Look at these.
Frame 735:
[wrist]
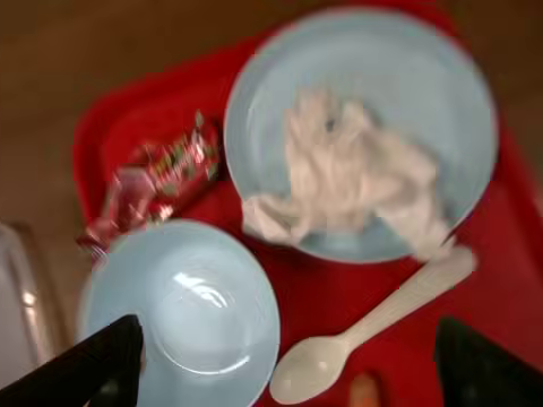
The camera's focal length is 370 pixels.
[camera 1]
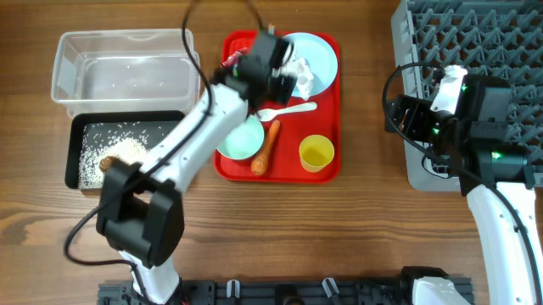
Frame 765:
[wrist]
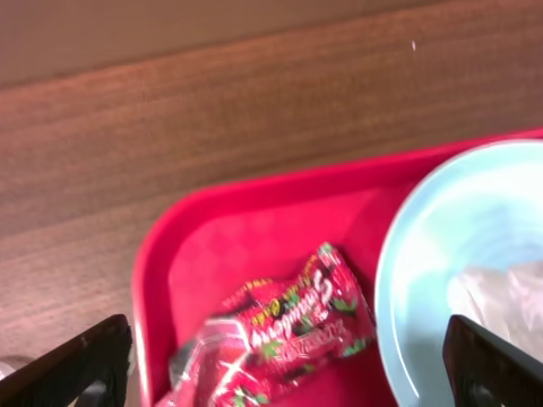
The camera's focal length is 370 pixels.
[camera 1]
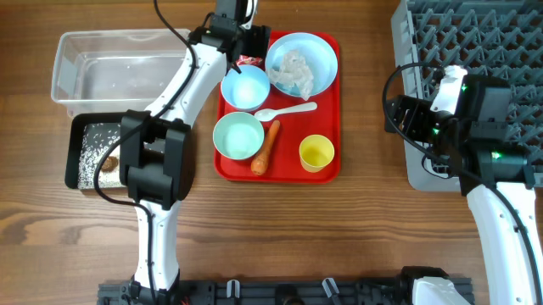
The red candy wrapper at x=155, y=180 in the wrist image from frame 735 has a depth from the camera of 0.268 m.
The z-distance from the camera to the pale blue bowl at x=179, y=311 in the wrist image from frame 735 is 0.252 m.
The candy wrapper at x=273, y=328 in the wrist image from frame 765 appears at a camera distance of 0.180 m.
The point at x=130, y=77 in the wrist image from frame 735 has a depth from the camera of 0.305 m.
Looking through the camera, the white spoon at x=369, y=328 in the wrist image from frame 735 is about 0.232 m away.
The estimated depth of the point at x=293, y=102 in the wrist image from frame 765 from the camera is 0.230 m.
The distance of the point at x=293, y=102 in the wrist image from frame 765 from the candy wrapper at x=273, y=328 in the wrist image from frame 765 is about 0.135 m.
